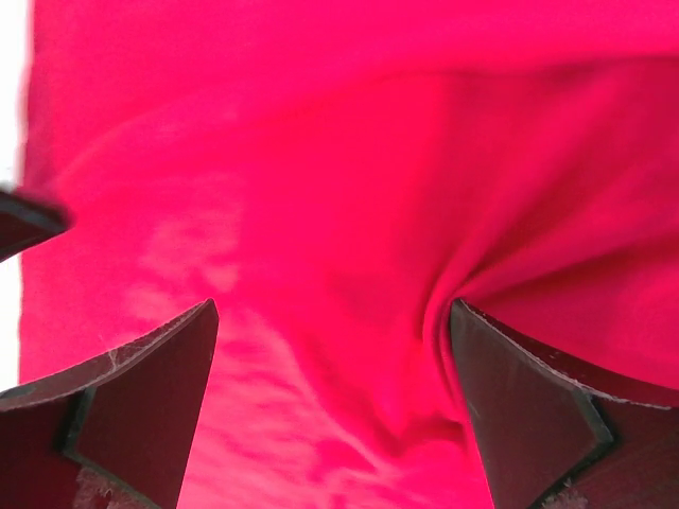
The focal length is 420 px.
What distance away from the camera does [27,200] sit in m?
0.198

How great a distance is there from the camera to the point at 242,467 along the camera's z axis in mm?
203

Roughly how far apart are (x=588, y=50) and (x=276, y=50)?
108mm

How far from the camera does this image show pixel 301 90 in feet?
0.525

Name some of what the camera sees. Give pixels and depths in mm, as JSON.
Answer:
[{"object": "red cloth", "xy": [318, 159], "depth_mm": 162}]

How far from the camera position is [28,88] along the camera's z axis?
0.743 ft

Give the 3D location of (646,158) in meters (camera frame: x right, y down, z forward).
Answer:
(0.090, -0.028, 0.120)

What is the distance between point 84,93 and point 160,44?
55mm

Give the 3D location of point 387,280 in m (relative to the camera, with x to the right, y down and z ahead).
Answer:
(0.019, 0.009, 0.158)

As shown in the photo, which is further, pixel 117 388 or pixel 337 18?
pixel 337 18

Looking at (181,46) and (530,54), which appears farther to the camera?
(181,46)

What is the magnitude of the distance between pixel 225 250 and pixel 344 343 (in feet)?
0.220

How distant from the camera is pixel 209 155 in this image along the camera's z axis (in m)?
0.182

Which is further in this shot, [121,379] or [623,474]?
[121,379]

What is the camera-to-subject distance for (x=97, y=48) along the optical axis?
0.199 meters

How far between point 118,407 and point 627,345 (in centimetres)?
14.3

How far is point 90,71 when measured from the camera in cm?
20.3

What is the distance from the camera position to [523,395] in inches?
3.63
